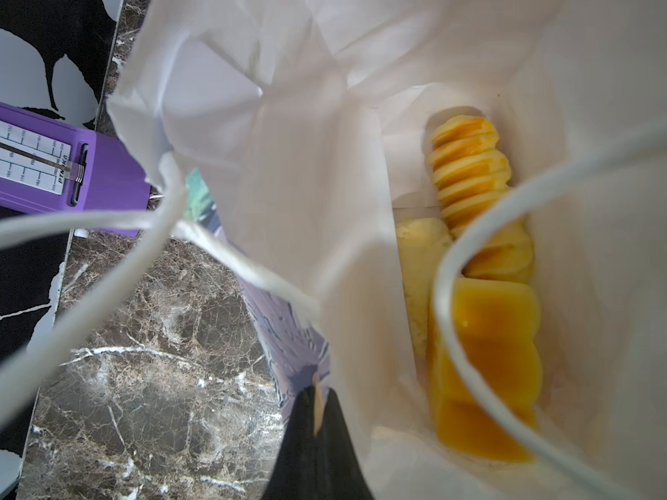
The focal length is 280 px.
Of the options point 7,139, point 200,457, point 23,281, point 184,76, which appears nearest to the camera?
point 184,76

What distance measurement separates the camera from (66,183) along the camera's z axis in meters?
0.231

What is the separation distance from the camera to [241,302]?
0.289 metres

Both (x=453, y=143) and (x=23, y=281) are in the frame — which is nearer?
(x=453, y=143)

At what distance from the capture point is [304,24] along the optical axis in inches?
3.91

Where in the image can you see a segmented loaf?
[488, 368]

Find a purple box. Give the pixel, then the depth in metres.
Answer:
(3, 146), 0.180 metres

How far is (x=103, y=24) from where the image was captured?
35.4 cm

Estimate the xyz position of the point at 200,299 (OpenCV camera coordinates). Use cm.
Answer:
(-14.4, 4.9, 29.1)

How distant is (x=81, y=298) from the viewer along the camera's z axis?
296 millimetres

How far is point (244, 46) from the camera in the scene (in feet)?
0.270

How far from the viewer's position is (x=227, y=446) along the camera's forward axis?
280 mm

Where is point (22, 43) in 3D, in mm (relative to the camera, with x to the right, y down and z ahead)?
(-338, -210, 269)

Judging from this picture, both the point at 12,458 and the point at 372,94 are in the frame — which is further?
the point at 12,458

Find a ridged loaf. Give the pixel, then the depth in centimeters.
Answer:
(469, 168), 15.7 centimeters

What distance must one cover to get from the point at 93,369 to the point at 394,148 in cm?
37.1

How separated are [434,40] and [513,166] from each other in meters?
0.076

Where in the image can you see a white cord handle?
(444,299)

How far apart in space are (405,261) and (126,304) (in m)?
0.303

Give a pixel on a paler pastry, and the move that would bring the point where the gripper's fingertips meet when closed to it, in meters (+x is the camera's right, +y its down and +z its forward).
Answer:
(418,256), offset (0.056, -0.045, 0.071)

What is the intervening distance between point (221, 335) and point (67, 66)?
37.0 centimetres

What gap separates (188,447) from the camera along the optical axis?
0.921ft
